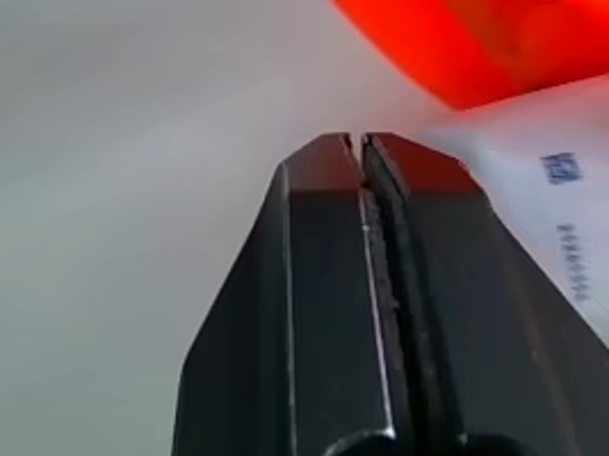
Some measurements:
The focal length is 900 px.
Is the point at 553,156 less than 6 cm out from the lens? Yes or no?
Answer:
no
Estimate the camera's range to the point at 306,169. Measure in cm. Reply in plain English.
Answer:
The point at 306,169 sits 8.5 cm from the camera.
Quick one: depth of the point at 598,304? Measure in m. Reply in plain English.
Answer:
Measured from the camera, the point at 598,304 is 0.118 m away.
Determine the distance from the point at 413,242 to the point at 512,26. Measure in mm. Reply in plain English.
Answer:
The actual distance between the point at 413,242 and the point at 512,26 is close to 77 mm.
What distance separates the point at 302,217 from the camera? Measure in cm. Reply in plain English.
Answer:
The point at 302,217 has a depth from the camera of 7.5 cm.
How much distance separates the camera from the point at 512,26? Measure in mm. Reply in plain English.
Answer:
The z-distance from the camera to the point at 512,26 is 138 mm.
